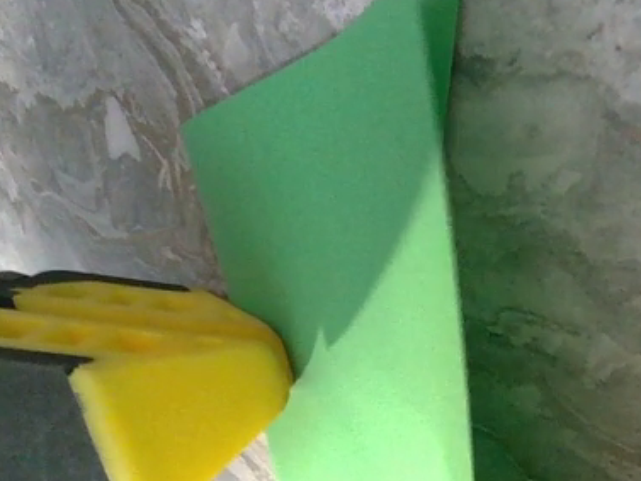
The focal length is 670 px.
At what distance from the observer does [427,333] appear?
0.106 metres

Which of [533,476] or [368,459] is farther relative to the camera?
[368,459]

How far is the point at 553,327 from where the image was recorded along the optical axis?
0.292ft

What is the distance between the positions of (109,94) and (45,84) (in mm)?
55

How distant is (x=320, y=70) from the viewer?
0.114m

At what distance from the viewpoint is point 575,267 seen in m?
0.084

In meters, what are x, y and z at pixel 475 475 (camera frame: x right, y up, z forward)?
(0.026, -0.040, 0.108)

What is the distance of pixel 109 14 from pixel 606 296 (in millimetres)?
147

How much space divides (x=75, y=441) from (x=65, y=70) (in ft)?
0.441

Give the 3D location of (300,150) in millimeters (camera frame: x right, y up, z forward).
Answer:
(-3, 16, 123)

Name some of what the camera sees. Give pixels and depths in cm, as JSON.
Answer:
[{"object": "paper", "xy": [363, 303], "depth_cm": 11.8}]

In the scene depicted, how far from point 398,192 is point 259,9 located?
0.048 meters

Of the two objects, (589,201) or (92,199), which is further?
(92,199)

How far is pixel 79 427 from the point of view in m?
0.116

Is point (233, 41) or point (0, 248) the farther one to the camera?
point (0, 248)

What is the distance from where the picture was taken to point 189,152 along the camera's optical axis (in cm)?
16.0

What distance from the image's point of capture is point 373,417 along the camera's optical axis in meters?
0.123

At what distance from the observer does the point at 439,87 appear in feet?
0.309
